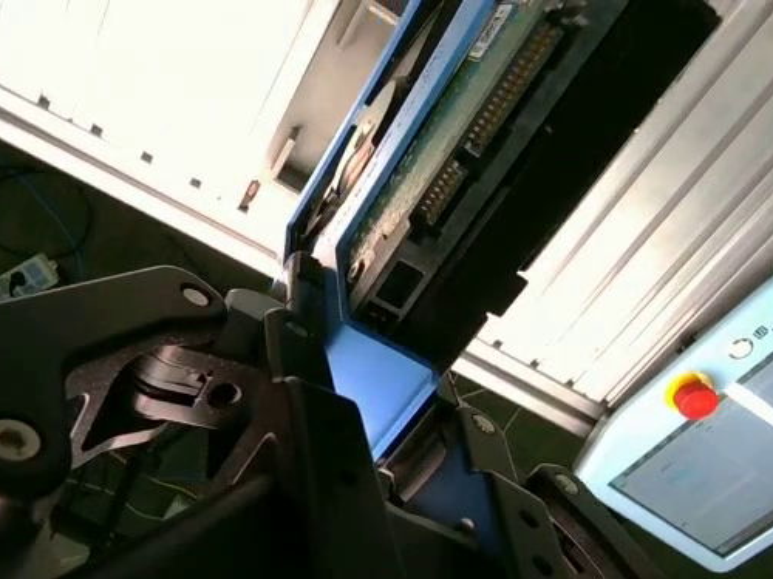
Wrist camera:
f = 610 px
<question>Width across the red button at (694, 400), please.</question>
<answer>3.1 centimeters</answer>
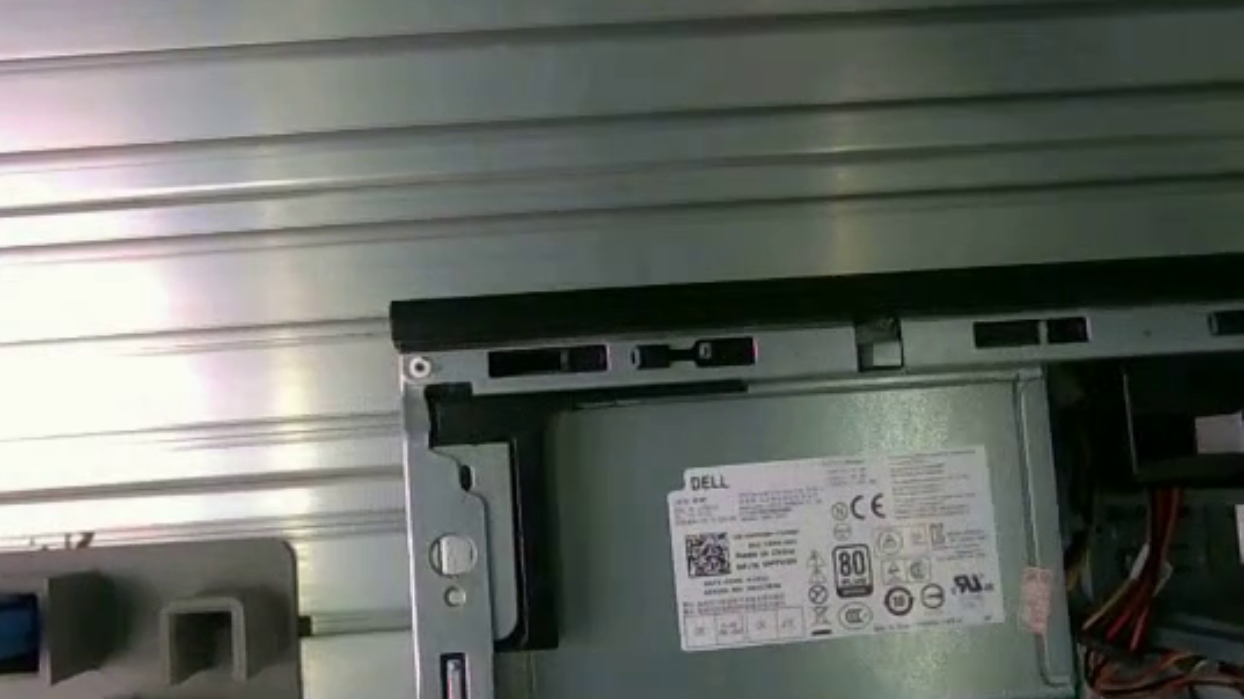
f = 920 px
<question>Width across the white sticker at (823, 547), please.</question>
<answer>4.2 centimeters</answer>
